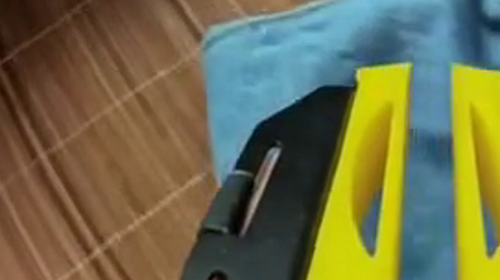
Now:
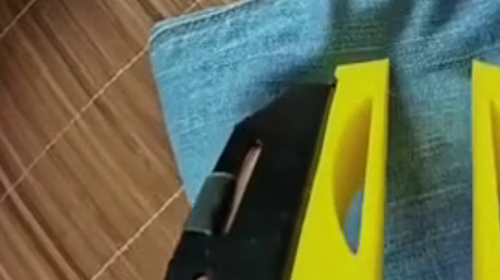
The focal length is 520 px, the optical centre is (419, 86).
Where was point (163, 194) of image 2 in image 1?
[188, 176]
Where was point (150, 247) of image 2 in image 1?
[170, 224]
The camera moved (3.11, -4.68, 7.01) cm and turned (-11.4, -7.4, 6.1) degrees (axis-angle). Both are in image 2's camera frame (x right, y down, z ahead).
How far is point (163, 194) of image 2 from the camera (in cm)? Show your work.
Match in image 1: (188, 176)
Lens distortion: too large to triangulate
Depth ≈ 23.2 cm
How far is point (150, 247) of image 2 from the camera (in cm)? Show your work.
Match in image 1: (170, 224)
Lens distortion: too large to triangulate
Depth ≈ 22.6 cm
